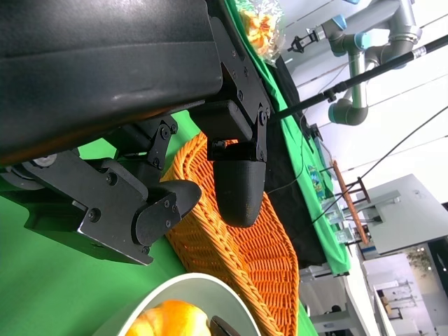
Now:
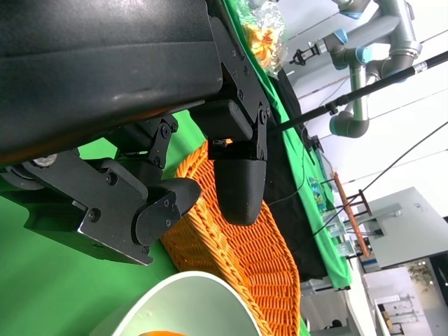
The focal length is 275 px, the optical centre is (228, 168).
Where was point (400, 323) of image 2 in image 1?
[398, 308]
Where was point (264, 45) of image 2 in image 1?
[262, 32]
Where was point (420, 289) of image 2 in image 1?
[418, 275]
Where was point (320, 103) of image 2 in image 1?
[318, 90]
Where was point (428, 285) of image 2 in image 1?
[426, 271]
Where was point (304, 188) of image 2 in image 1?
[303, 176]
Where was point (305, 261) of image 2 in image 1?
[304, 248]
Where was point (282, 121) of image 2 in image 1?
[280, 109]
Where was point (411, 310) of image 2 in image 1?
[409, 295]
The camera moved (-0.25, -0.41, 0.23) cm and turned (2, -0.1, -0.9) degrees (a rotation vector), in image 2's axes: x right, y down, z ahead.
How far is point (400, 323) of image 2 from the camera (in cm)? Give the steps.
Same point in image 1: (398, 308)
Lens distortion: small
Corrected for the turn = (398, 308) rotated by (-2, 0.1, 0.9) degrees = (400, 323)
Disparity in x = 400 - 400 = 0 px, too small to triangulate
Depth by eye ≈ 546.4 cm
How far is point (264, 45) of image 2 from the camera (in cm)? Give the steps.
Same point in image 1: (262, 32)
Lens distortion: small
Corrected for the turn = (262, 32) rotated by (-2, 0.1, 0.9) degrees = (264, 44)
Disparity in y = 44 - 45 = -1 px, too small to triangulate
Depth by eye ≈ 80.9 cm
